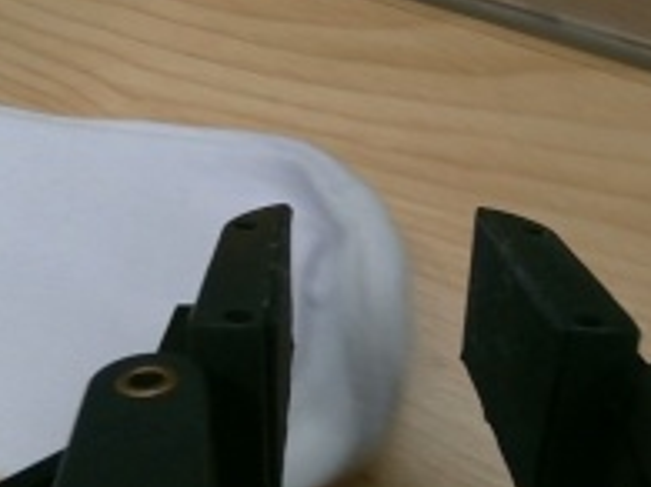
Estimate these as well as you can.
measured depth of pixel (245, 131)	0.18 m.
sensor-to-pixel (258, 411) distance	0.07 m.
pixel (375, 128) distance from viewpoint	0.18 m.
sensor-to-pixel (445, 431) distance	0.14 m.
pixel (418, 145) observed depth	0.18 m.
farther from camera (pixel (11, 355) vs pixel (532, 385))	Pixel (11, 355).
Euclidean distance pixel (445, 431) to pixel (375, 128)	0.08 m.
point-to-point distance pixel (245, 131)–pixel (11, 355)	0.08 m.
